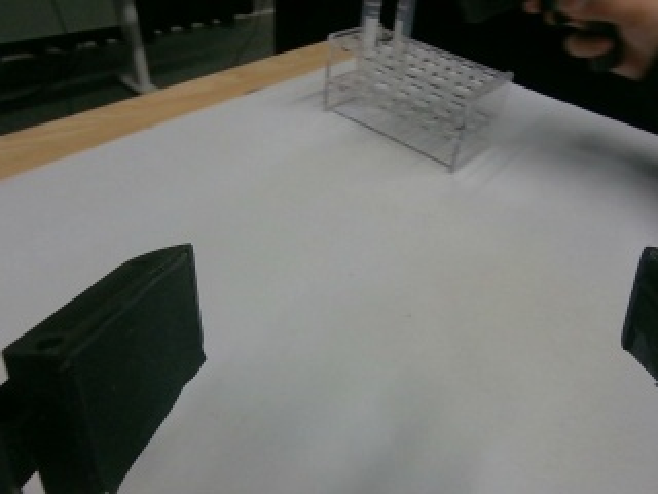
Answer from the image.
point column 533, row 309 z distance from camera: 27.8 centimetres
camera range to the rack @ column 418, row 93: 38.4 centimetres
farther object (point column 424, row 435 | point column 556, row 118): Point column 556, row 118
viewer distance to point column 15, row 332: 24.5 centimetres
